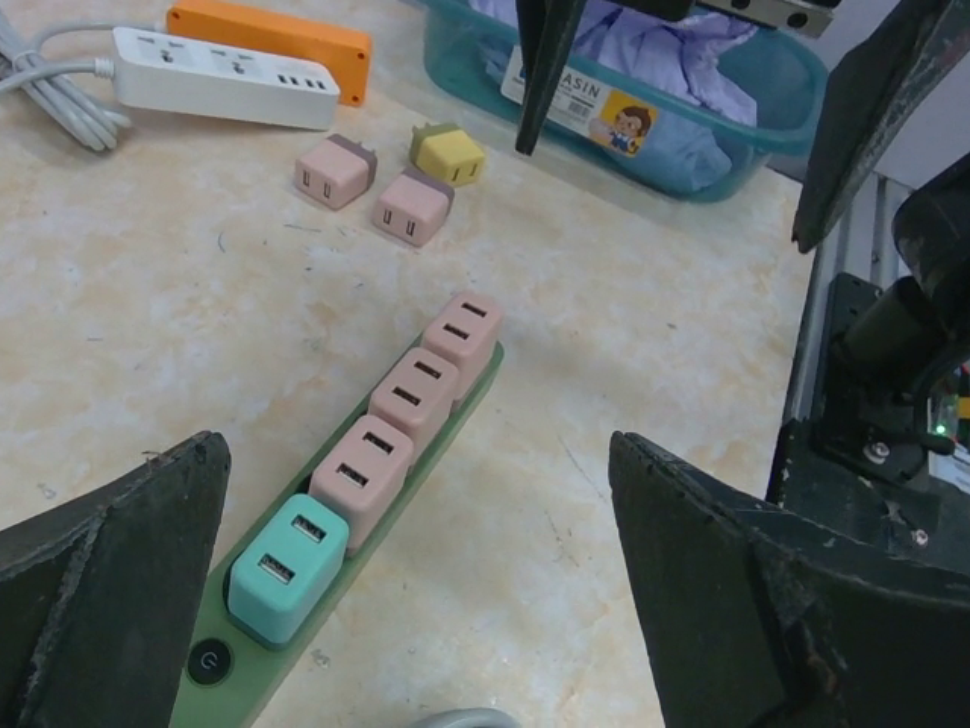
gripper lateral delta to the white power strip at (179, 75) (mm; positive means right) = -159
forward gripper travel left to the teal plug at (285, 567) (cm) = 0.8
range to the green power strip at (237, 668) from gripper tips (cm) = 14.5
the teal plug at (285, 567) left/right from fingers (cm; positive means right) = -4.4
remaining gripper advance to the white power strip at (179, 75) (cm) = 34.9
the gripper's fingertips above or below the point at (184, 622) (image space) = above
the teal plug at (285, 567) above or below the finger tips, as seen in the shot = below
